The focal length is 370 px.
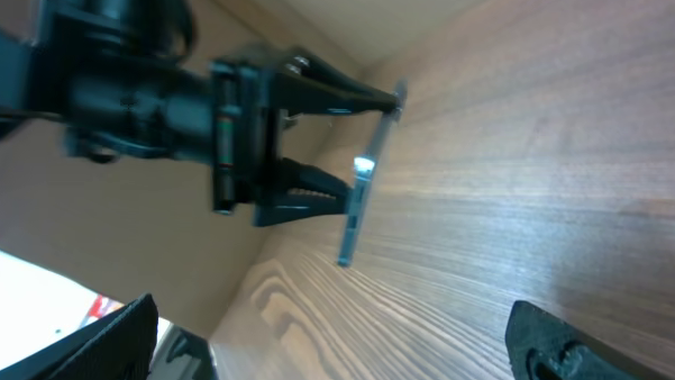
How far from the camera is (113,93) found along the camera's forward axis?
0.21 meters

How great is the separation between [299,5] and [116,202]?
61.5 cm

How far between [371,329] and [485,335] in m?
0.14

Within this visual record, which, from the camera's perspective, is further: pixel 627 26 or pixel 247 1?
pixel 247 1

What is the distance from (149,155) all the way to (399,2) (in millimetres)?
649

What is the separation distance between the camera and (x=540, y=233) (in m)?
0.30

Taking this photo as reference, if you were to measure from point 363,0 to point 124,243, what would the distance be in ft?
2.35

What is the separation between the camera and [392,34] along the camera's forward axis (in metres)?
0.81

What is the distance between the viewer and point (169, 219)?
78.6 cm

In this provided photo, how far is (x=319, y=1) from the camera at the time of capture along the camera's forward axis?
2.723ft

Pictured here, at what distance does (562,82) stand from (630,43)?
6.0cm

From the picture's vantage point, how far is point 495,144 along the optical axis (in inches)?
15.93

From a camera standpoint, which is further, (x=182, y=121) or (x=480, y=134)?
(x=480, y=134)

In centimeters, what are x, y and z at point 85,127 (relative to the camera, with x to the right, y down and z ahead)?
(-15.7, -3.9, 22.2)

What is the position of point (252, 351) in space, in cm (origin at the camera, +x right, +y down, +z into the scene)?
(-14.6, 27.6, 62.3)

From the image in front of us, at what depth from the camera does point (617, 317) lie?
230mm

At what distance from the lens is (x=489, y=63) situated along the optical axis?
501 mm

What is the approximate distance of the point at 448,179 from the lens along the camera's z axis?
44.1 centimetres

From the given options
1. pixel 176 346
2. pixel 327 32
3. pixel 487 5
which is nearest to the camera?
pixel 487 5

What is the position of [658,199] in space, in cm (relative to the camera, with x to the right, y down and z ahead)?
(21.7, 0.6, 24.7)

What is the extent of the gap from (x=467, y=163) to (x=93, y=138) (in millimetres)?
367

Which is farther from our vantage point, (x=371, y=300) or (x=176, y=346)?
(x=176, y=346)

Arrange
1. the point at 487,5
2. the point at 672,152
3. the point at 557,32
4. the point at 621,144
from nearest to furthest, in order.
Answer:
the point at 672,152
the point at 621,144
the point at 557,32
the point at 487,5
